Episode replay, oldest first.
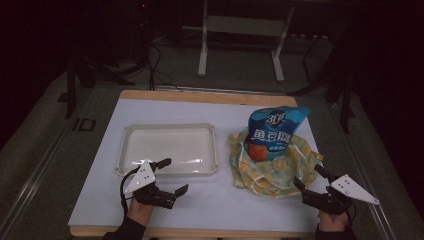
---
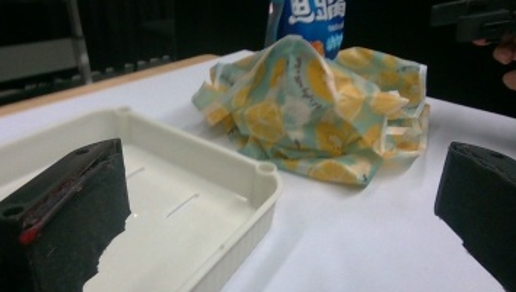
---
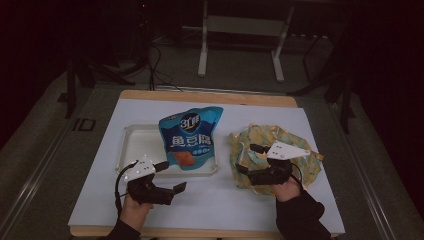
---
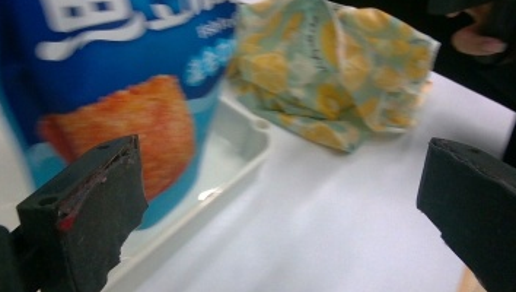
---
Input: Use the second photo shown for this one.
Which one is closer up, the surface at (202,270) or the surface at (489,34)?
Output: the surface at (202,270)
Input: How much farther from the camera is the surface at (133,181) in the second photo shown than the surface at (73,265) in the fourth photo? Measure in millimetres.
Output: 207 millimeters
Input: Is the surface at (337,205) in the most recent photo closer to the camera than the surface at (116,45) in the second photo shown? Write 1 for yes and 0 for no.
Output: 1
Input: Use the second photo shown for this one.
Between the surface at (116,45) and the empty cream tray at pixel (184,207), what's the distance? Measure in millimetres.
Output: 2418 millimeters
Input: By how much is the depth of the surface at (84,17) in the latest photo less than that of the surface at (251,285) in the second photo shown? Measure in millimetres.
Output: 81 millimeters
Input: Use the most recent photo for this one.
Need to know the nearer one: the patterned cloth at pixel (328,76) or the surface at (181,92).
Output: the surface at (181,92)
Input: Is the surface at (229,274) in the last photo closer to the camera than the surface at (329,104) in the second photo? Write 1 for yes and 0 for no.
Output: 1
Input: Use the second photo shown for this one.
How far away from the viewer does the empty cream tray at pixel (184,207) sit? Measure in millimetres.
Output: 247 millimeters
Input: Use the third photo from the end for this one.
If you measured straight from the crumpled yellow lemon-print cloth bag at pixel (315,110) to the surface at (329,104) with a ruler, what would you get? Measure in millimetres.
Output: 13 millimeters
